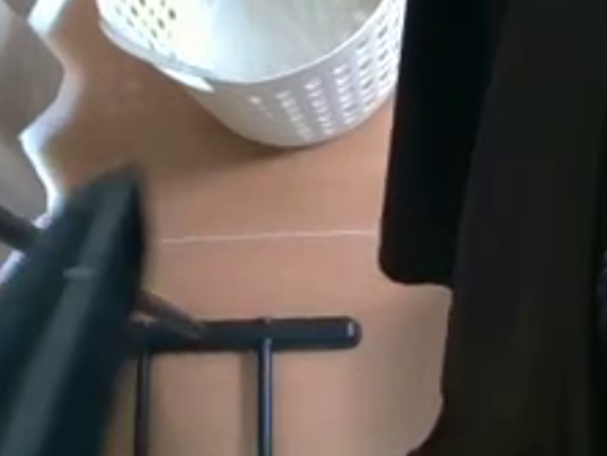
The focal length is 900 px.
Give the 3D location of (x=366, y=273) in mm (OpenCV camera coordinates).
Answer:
(88, 62, 1216)

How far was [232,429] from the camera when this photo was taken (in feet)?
3.94

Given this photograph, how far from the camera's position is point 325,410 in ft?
3.88

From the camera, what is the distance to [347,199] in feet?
4.11

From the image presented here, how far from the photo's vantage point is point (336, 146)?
1.27m

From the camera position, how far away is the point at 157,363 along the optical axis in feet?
4.08

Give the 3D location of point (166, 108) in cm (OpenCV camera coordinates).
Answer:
(-20.4, -17.9, 134.4)

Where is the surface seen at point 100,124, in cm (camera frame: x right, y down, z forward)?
(-30.5, -15.5, 135.8)

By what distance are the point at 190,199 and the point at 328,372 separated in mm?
323

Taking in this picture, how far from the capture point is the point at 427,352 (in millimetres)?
1173

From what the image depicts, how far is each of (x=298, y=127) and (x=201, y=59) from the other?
0.760 ft

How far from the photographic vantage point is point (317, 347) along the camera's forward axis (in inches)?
47.46

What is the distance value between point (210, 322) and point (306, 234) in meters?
0.18

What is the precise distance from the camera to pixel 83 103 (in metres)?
1.37

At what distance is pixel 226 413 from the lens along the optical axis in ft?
3.96
